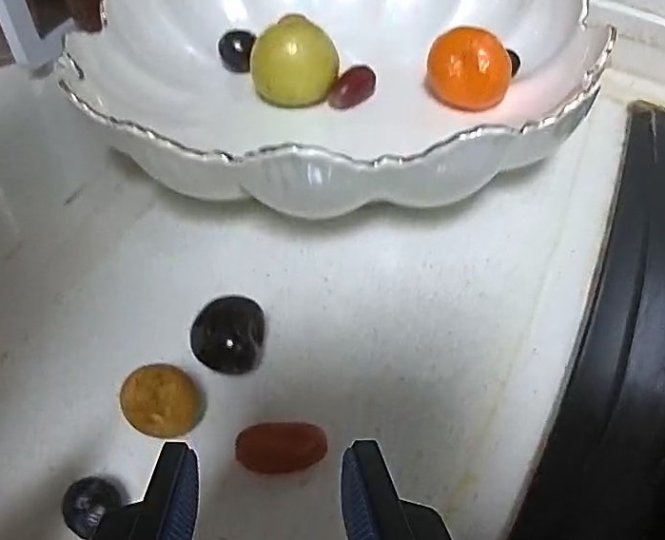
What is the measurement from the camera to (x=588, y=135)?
30.3cm

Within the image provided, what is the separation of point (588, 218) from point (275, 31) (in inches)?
7.25

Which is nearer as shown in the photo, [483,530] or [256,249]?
[483,530]

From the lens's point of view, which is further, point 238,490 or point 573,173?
point 573,173

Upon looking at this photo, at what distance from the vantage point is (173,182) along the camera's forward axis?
23.3 centimetres

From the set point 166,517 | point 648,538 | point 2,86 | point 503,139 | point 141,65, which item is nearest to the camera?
point 166,517

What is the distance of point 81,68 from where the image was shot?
0.27 metres

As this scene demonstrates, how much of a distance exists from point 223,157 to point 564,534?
170 mm

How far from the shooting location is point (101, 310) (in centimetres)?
23.8

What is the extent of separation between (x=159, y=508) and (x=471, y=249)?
0.19 m

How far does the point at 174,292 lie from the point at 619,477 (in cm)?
18.9

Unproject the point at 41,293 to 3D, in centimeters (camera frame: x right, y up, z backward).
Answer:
(-13.4, -1.0, -24.7)

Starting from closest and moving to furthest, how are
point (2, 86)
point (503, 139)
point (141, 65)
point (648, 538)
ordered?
point (648, 538)
point (503, 139)
point (141, 65)
point (2, 86)

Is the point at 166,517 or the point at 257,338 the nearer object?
the point at 166,517

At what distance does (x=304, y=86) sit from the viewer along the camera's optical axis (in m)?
0.30

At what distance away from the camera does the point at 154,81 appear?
32.3cm

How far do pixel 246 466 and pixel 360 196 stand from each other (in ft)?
0.34

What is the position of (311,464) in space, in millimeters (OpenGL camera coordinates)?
(-6, -62, -181)

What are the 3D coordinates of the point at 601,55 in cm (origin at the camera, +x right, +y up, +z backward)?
(12.5, 9.8, -23.7)

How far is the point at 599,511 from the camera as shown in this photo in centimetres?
16.4

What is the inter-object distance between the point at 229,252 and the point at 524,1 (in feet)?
0.78

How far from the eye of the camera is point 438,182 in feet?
0.69

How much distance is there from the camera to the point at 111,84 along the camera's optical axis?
28.6 cm
